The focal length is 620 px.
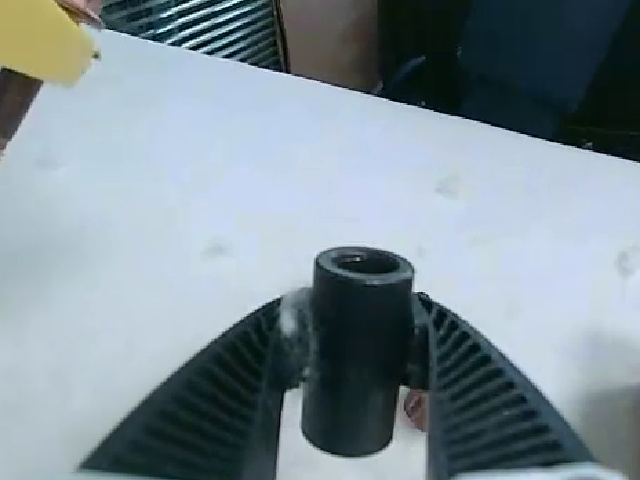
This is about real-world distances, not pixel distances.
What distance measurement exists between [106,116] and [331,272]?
0.37m

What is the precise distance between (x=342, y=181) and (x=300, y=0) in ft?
3.90

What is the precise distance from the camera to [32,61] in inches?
5.43

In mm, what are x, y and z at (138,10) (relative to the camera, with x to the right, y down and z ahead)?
(-322, -411, 1130)

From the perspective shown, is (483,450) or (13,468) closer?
(483,450)

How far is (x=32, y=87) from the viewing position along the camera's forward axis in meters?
0.16

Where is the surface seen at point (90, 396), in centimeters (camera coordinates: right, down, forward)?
(-8.9, 6.1, 25.7)

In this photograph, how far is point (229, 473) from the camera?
3.39 inches

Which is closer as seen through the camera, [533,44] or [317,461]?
[317,461]

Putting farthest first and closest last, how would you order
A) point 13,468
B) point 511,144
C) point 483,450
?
point 511,144
point 13,468
point 483,450

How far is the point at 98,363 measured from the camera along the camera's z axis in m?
0.27

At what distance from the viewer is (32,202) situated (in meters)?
0.36

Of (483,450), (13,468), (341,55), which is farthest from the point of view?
(341,55)

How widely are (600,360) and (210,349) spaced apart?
221 mm

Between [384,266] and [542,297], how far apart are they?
20.6 cm

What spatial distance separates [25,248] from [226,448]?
0.27 metres

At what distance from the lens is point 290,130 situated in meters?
0.44

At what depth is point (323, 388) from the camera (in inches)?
4.80

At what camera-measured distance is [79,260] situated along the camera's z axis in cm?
32.1

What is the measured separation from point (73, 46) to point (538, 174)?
12.78 inches

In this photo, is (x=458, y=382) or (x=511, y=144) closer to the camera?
(x=458, y=382)

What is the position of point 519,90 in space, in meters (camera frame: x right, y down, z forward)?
(0.163, -0.123, 0.493)

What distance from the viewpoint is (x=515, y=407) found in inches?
3.73
